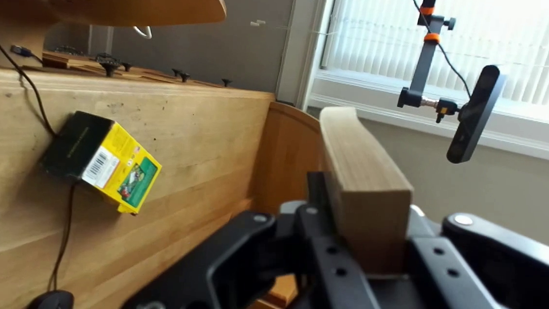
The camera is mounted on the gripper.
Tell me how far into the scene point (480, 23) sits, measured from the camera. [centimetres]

Around 85.8 cm.

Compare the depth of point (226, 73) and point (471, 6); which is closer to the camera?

Point (471, 6).

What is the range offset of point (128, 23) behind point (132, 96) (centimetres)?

Around 12.4 cm.

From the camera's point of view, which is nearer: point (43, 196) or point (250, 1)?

Point (43, 196).

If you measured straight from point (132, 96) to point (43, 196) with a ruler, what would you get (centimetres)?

Around 16.9 cm.

